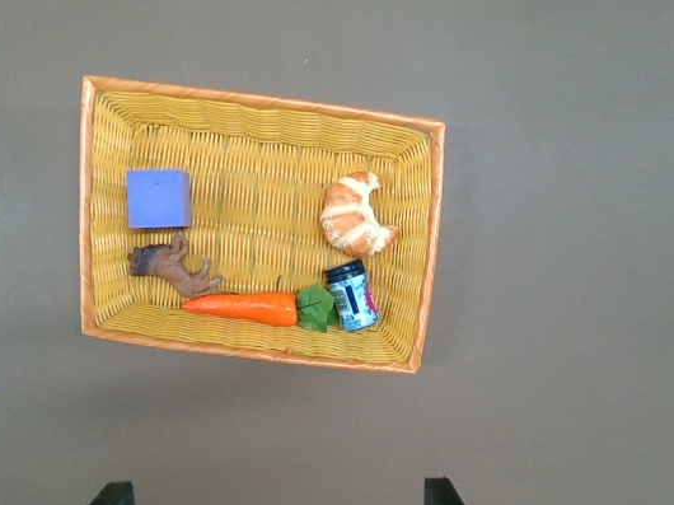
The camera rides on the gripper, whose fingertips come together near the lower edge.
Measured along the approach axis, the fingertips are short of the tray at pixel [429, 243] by 0.406 meters.
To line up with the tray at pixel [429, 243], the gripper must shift right.
